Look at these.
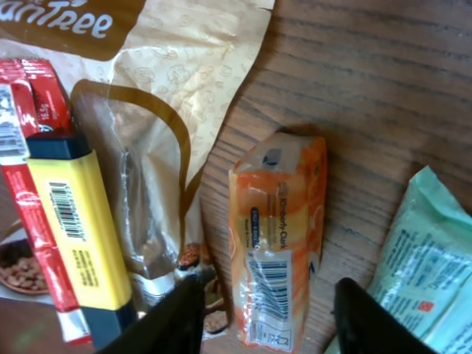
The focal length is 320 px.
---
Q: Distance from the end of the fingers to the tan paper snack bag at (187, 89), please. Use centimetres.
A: 8.3
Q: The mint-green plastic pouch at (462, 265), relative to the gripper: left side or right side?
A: right
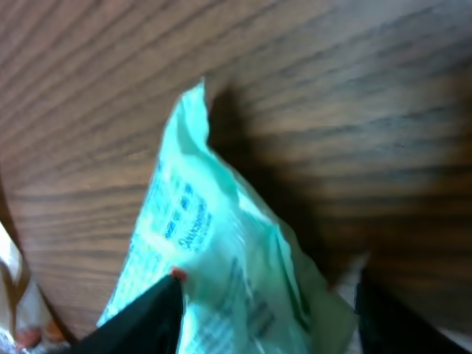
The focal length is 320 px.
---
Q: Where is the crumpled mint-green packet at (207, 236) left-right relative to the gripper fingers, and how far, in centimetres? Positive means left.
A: 1.8
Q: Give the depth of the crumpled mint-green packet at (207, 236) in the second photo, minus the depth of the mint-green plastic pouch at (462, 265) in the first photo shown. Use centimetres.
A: -2.2
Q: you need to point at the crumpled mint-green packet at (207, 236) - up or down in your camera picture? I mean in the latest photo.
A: up
